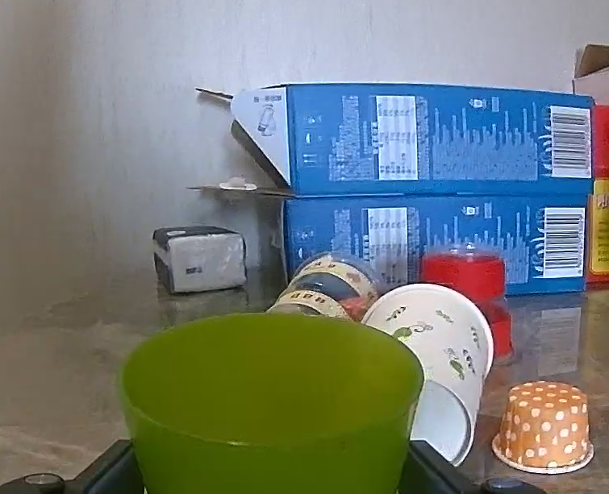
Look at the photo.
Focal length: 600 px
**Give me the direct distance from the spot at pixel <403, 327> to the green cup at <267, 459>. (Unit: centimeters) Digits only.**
16.6

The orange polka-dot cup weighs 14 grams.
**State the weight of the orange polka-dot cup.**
14 grams

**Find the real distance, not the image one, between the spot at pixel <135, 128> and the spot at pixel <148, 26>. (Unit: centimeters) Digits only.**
14.1

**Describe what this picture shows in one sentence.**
A green cup is held in front of the camera, with several other cups, a small wrapped packet and stacked blue boxes on the surface behind it.

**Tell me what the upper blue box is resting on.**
Another blue box

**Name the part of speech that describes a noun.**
Adjective

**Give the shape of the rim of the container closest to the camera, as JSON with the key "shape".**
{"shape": "round"}

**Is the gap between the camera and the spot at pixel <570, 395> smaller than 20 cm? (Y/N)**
N.

